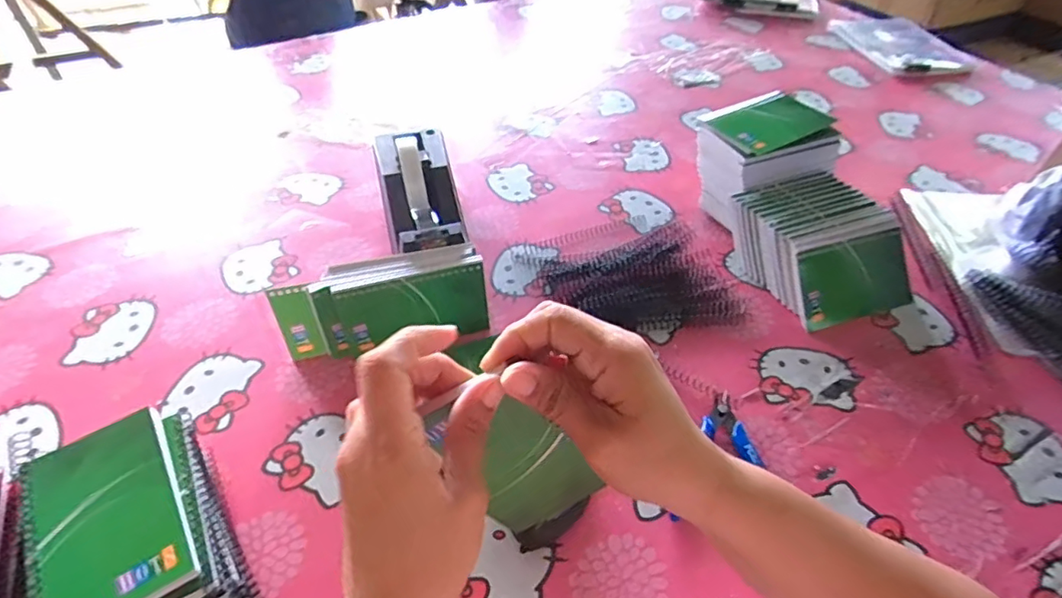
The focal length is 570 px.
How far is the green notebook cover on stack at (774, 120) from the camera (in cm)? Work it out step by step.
Endpoints: (698, 124), (835, 119)
Physical span ≈ 15.2 cm
Apparent span = √((835 - 698)² + (124 - 119)²) = 137 px
Distance = focal length × physical span / apparent span = 570 × 15.2 / 137 = 63.2 cm
